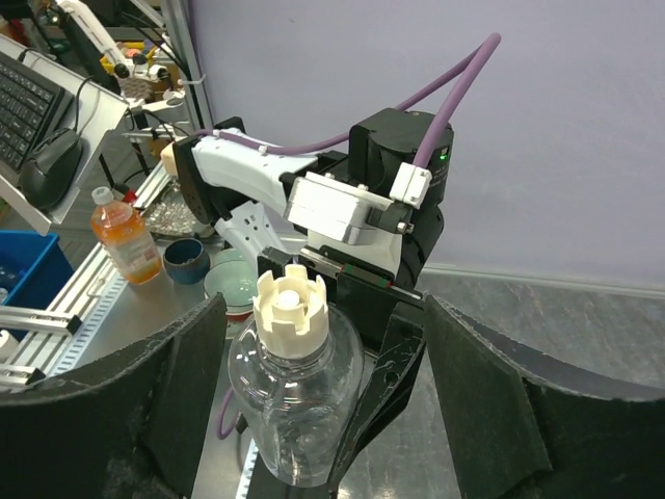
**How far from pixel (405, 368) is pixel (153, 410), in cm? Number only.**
16.3

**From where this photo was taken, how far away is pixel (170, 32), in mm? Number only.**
602

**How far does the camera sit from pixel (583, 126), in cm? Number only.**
62.9

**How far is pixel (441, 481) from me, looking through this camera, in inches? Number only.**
21.9

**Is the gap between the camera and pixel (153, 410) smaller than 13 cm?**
Yep.

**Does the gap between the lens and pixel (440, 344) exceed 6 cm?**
Yep.

